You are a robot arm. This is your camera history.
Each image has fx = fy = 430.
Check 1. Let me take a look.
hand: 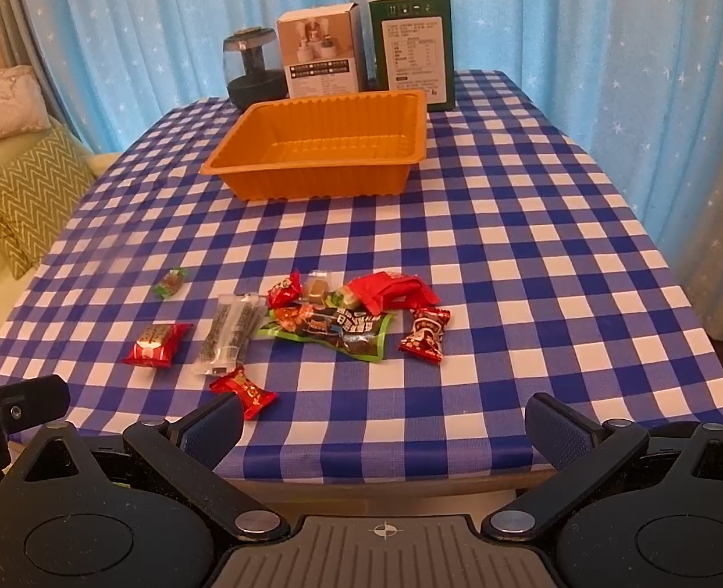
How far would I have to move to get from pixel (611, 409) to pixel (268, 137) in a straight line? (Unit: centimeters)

Roughly 60 centimetres.

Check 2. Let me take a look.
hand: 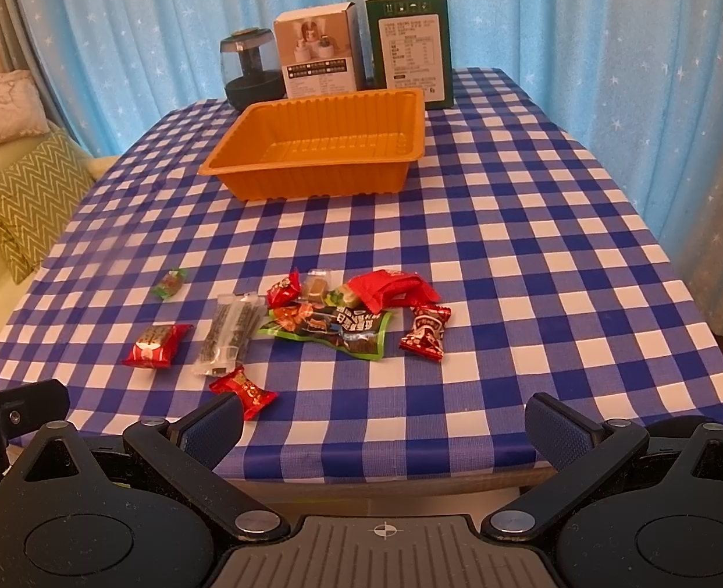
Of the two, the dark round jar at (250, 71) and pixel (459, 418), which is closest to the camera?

Pixel (459, 418) is nearer the lens.

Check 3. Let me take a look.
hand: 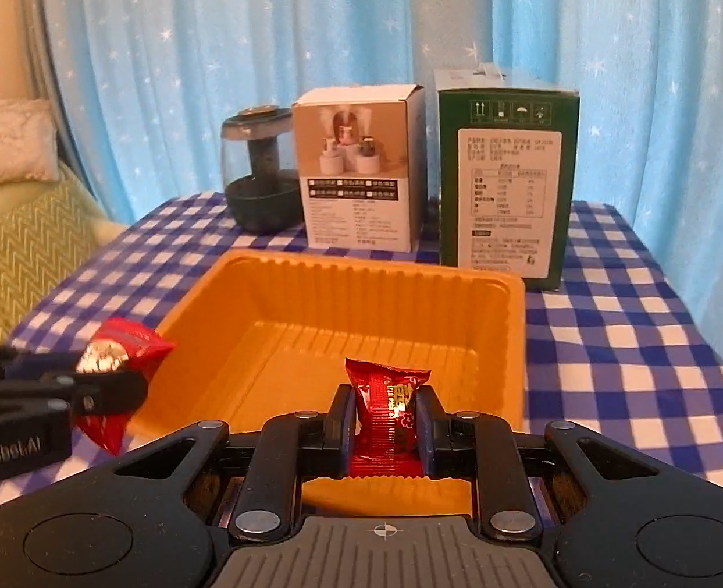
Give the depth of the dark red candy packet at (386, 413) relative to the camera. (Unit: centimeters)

I'd say 13 centimetres.

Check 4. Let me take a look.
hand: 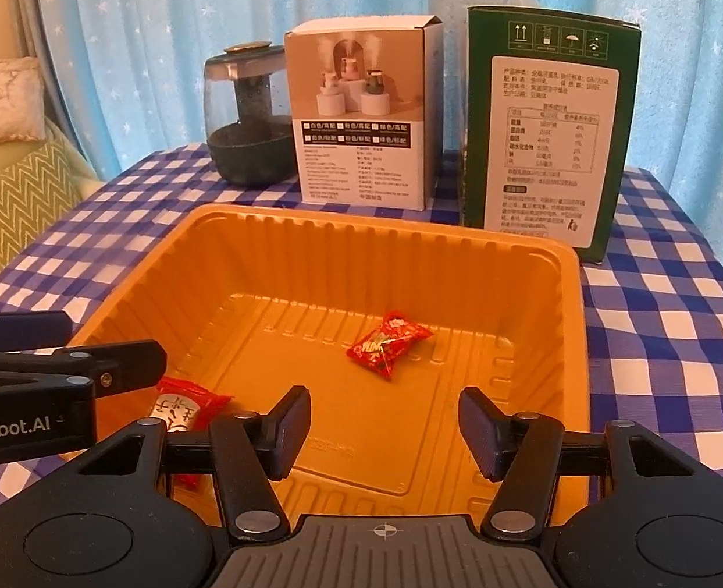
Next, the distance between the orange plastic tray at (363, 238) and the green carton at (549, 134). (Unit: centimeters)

Approximately 16 centimetres.

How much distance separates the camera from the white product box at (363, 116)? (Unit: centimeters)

It's about 39 centimetres away.

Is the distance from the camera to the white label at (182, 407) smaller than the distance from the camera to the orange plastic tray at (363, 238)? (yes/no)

yes

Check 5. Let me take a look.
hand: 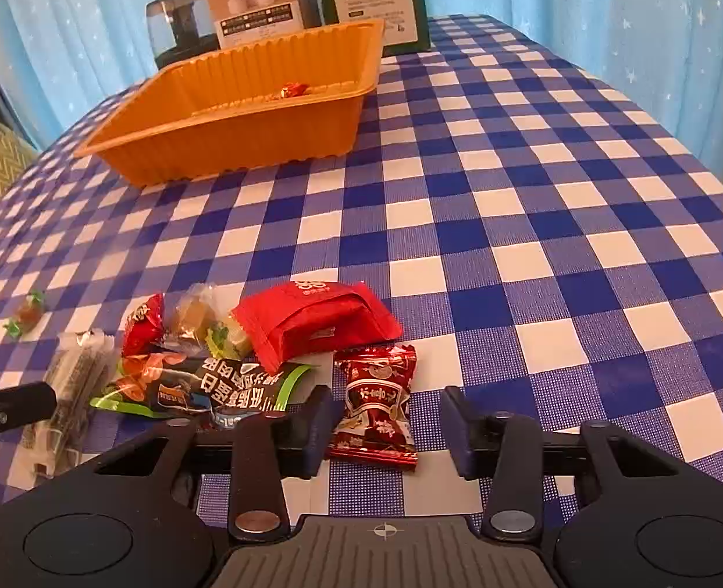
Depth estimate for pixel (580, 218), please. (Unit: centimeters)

The camera is 24 centimetres from pixel (580, 218).

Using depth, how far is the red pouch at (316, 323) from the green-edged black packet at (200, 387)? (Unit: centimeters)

I'd say 6 centimetres.

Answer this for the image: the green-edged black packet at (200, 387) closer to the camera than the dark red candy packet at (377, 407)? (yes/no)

no

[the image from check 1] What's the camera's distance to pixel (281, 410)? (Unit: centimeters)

Roughly 33 centimetres.

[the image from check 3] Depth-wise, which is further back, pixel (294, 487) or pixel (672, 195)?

That would be pixel (672, 195).

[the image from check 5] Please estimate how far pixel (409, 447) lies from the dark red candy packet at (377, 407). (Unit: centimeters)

The distance is about 2 centimetres.

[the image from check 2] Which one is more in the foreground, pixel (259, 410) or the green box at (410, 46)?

Should be pixel (259, 410).

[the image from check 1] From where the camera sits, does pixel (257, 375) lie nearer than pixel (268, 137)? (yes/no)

yes

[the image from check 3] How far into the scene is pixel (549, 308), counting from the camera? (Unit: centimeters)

Estimated at 41 centimetres.

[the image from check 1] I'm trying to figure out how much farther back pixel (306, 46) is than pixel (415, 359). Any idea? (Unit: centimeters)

I'd say 35 centimetres.

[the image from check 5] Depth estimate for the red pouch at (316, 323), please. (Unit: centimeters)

Roughly 18 centimetres from the viewpoint.

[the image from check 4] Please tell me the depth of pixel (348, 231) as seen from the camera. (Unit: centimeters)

It's about 29 centimetres away.

